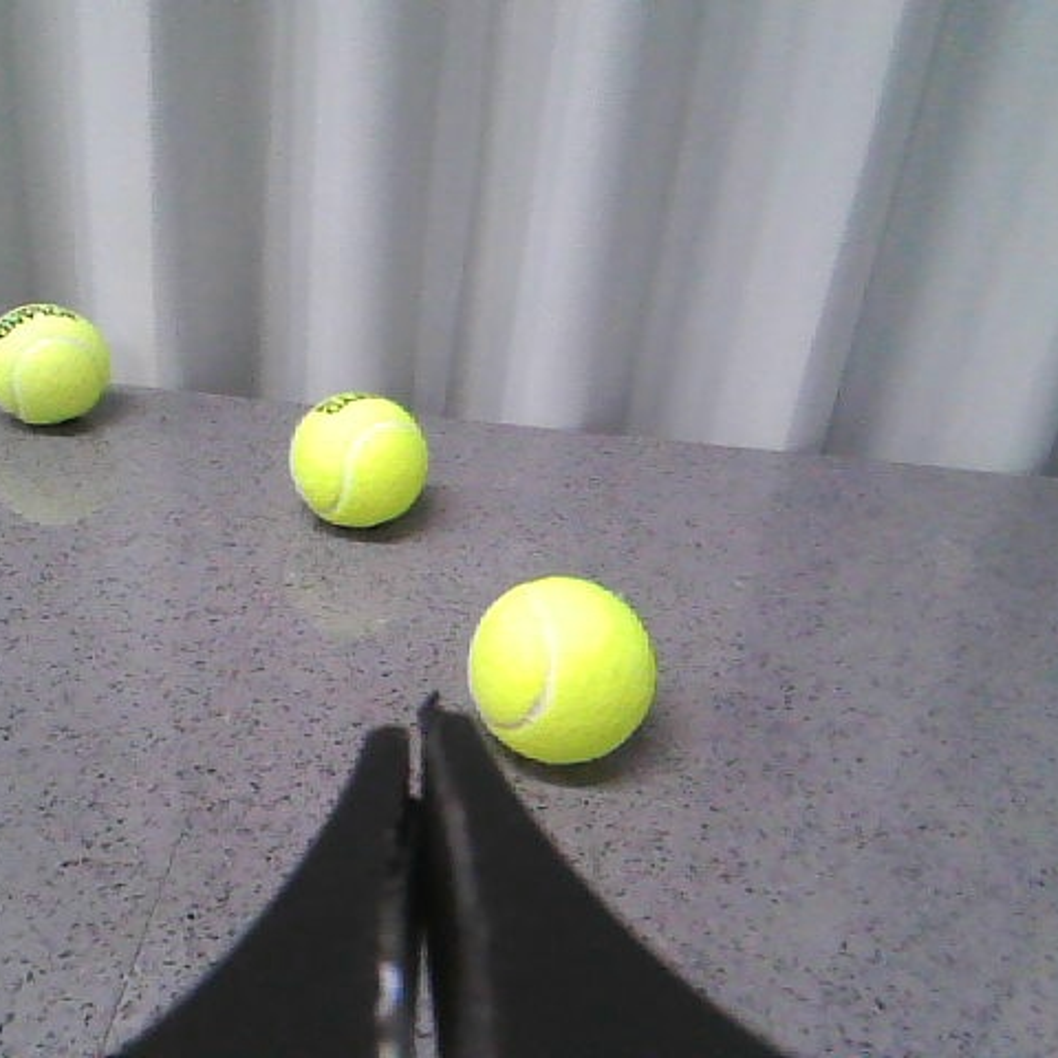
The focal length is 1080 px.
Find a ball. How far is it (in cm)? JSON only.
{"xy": [558, 651], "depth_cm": 37.0}
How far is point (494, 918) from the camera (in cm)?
7.6
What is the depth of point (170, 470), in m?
0.588
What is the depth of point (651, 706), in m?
0.436
